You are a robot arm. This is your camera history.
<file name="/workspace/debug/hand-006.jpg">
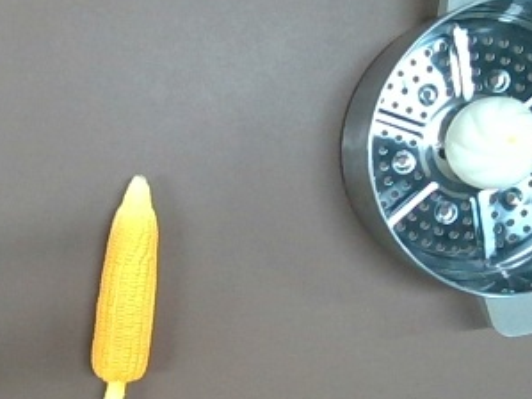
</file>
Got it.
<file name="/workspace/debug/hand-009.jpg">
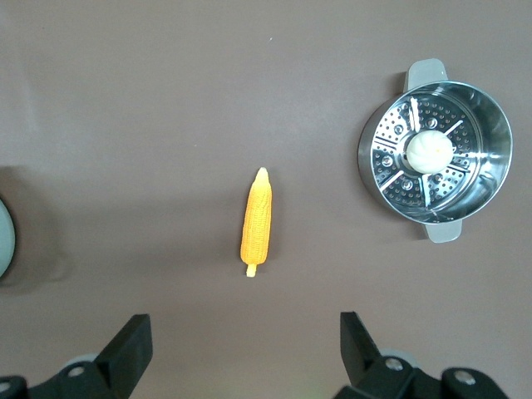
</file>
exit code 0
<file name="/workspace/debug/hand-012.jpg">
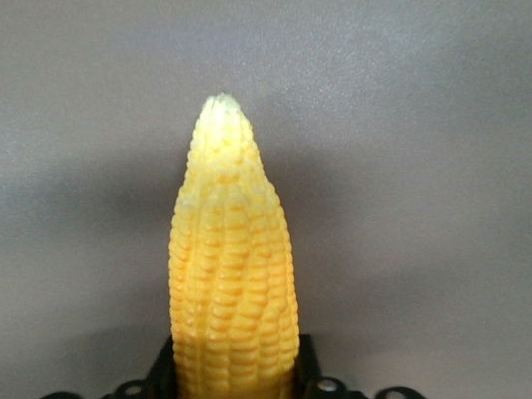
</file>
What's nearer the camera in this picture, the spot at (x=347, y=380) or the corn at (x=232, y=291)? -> Pretty sure it's the corn at (x=232, y=291).
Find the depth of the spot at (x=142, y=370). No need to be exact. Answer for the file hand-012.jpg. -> Estimated at 160 millimetres.
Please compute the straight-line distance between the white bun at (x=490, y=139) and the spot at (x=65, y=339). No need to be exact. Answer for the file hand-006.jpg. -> It's about 406 millimetres.
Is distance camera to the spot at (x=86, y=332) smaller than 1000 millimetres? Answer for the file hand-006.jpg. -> Yes.
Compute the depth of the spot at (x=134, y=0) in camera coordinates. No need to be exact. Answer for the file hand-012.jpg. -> It's roughly 135 millimetres from the lens.
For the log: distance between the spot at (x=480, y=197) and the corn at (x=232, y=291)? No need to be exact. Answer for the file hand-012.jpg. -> Roughly 103 millimetres in a straight line.
